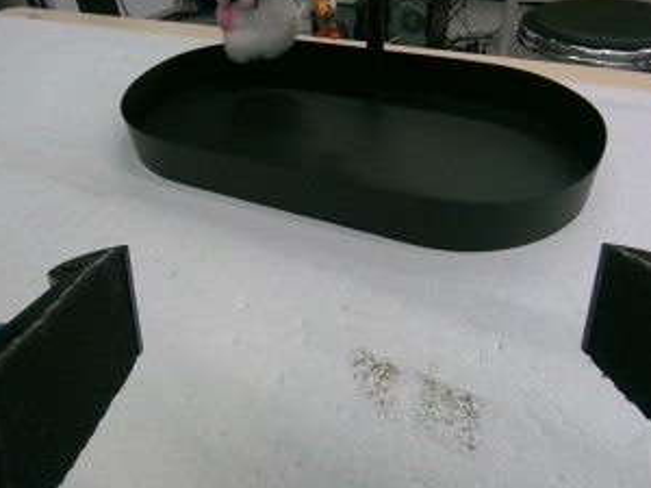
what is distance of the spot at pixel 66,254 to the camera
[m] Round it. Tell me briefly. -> From where the picture was taken, the spot at pixel 66,254 is about 0.24m away.
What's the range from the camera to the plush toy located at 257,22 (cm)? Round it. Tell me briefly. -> In this image, the depth of the plush toy located at 257,22 is roughly 33cm.
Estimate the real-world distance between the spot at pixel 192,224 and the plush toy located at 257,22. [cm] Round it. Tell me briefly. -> Straight-line distance, the spot at pixel 192,224 to the plush toy located at 257,22: 16cm.
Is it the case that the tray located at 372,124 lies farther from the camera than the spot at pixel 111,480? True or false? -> true
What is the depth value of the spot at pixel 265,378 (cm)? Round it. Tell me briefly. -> The spot at pixel 265,378 sits 18cm from the camera.
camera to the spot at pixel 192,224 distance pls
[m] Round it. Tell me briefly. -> From the lens, the spot at pixel 192,224 is about 0.25m away.
